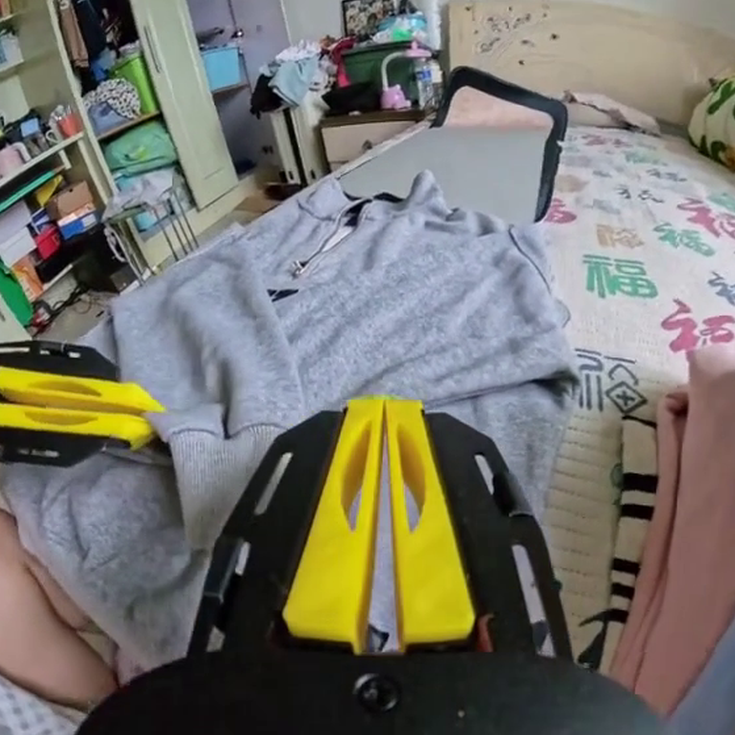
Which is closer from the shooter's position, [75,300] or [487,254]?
[487,254]

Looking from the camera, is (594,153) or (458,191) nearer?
(458,191)

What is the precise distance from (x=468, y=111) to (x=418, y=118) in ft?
1.142

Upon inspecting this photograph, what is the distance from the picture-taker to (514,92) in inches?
51.80

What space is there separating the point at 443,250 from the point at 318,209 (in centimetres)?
29.4

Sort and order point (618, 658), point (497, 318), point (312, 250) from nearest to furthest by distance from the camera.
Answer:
point (618, 658), point (497, 318), point (312, 250)

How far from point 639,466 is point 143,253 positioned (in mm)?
2657

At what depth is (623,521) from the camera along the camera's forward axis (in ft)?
0.711

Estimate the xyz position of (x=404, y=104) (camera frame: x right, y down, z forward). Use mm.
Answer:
(180, -1437, 1763)

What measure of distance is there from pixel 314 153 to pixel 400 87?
64.4 cm

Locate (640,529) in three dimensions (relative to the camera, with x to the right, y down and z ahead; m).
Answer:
(0.197, 0.111, 0.205)

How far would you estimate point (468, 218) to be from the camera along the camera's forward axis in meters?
0.550

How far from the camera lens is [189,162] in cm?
221.0

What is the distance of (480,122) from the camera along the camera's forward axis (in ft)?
4.582

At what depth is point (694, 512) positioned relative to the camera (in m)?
0.173

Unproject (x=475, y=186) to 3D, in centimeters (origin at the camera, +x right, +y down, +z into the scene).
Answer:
(22.4, -39.2, 73.2)

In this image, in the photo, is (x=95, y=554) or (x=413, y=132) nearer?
(x=95, y=554)

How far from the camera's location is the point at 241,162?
9.661 ft

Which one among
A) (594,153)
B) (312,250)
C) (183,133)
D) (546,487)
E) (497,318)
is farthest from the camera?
(183,133)

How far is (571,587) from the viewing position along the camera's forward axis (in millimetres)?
200

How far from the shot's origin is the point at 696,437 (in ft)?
0.681

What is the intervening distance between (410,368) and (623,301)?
0.305m

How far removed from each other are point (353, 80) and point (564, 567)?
2393 millimetres
